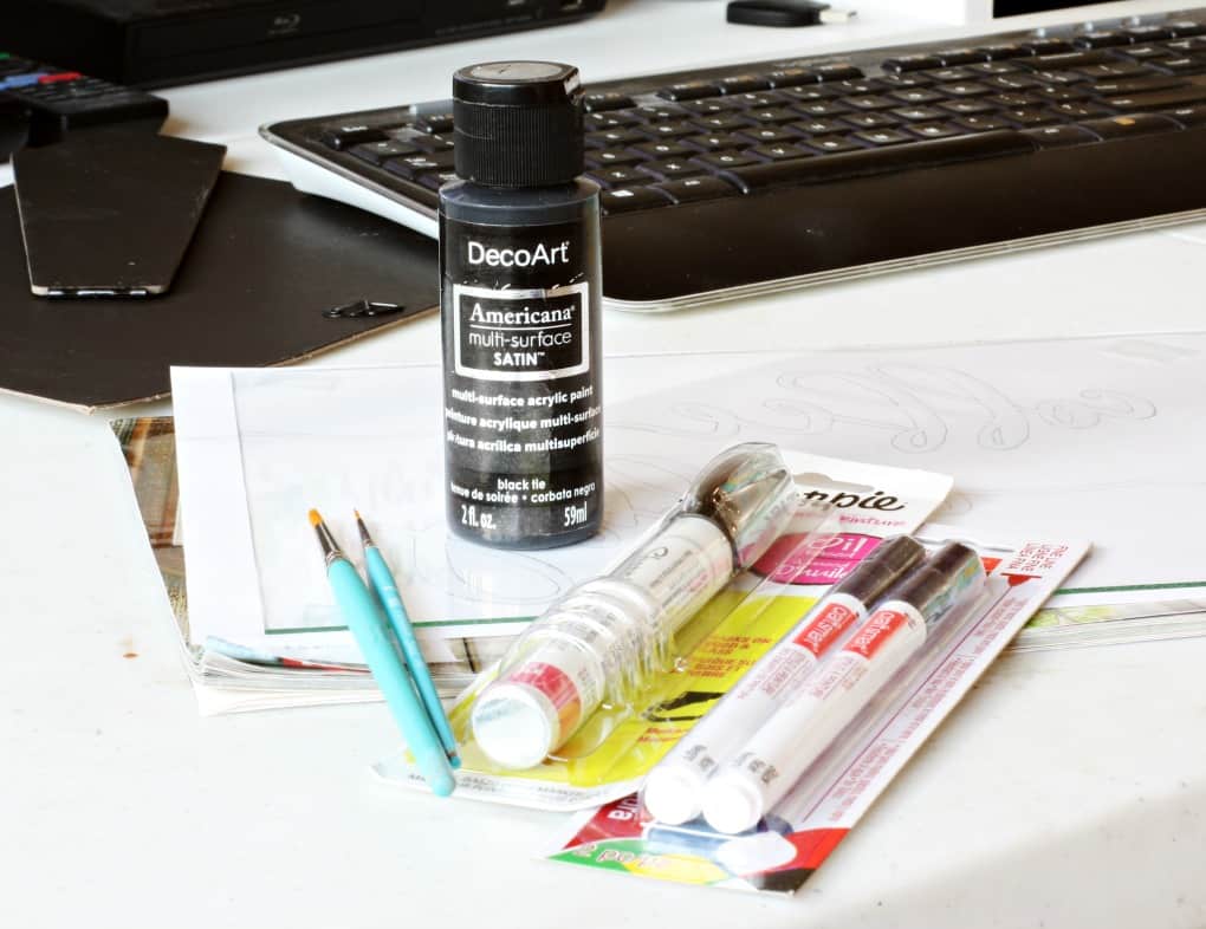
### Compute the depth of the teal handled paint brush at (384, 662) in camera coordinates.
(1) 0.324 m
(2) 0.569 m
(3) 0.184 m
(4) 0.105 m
2

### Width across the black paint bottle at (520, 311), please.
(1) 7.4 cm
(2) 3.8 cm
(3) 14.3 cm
2

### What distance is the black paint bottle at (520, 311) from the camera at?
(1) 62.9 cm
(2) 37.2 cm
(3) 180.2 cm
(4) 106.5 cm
1

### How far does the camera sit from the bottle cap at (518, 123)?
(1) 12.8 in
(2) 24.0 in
2

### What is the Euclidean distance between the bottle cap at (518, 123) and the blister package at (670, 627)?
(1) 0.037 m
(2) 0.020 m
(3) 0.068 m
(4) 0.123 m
4

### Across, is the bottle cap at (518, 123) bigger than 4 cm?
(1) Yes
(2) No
2

